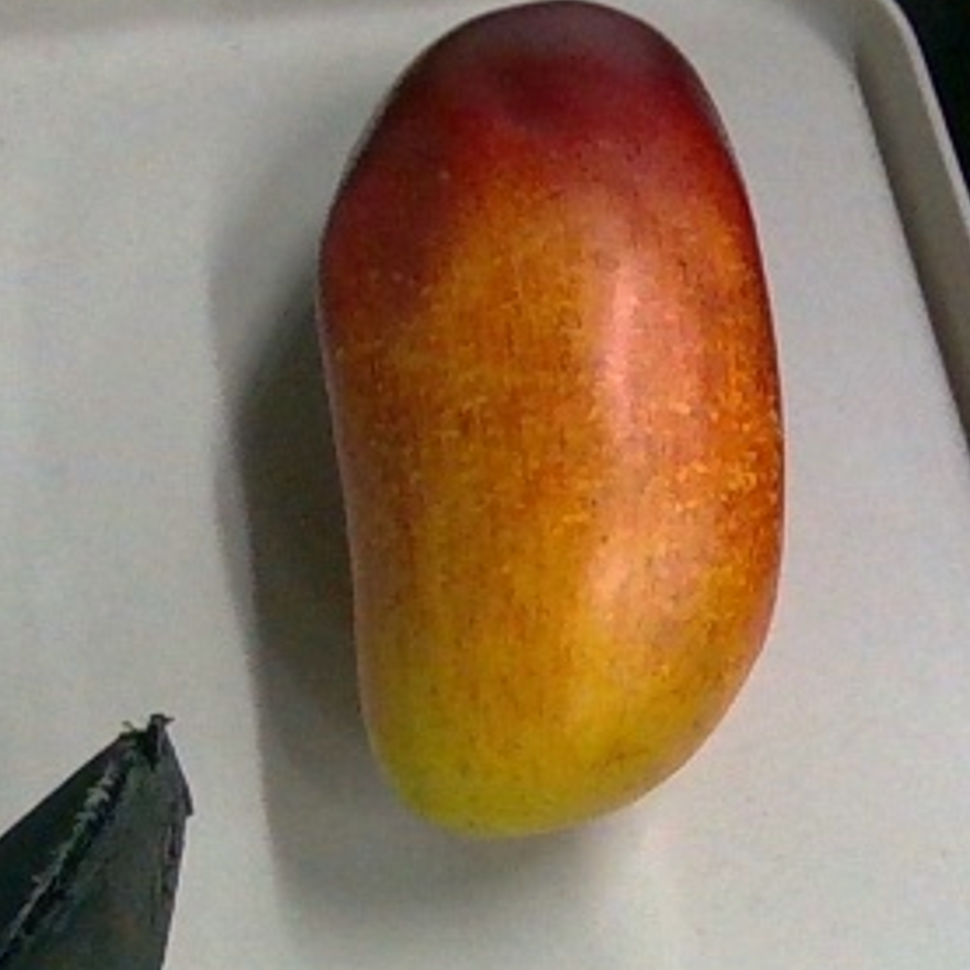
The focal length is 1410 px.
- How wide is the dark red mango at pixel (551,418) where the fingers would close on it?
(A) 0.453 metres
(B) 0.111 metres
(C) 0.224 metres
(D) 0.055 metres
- D
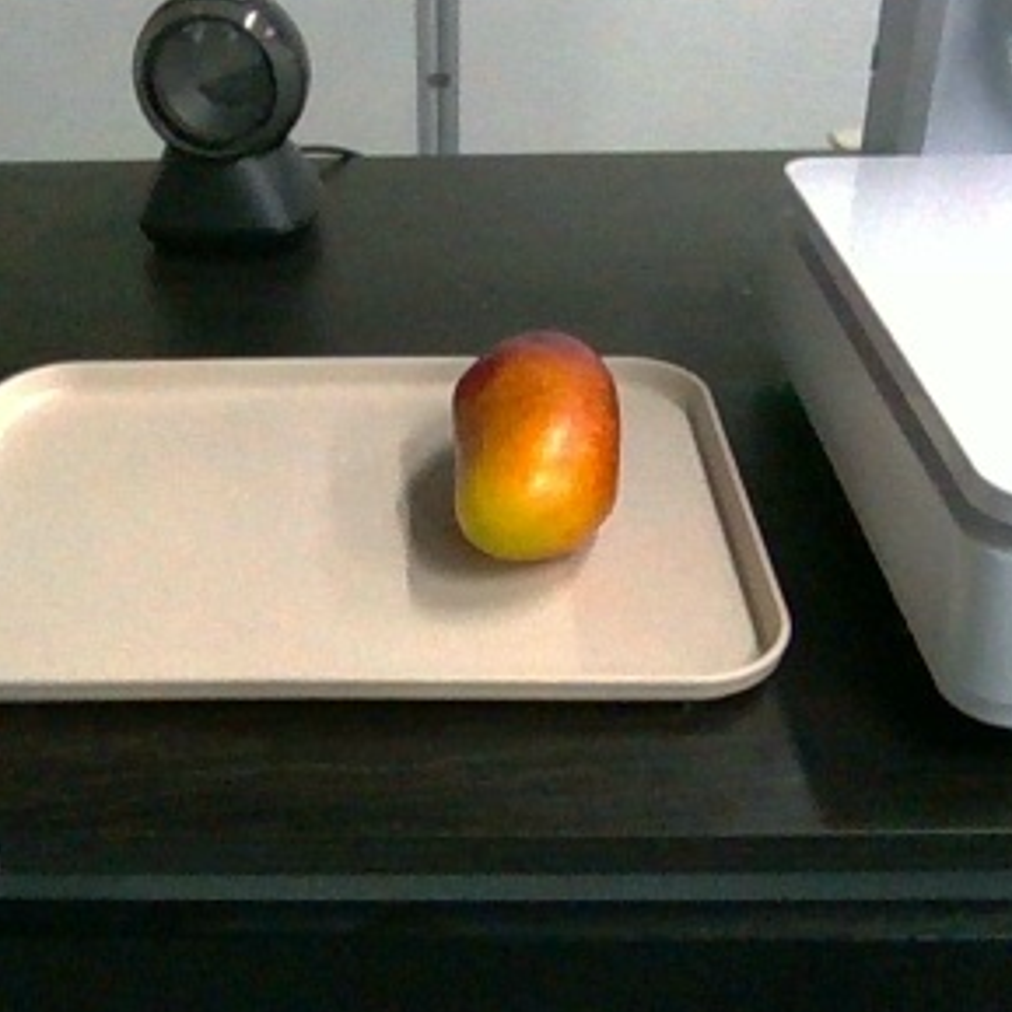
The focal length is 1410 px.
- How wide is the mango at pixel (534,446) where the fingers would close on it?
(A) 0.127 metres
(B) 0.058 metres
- B
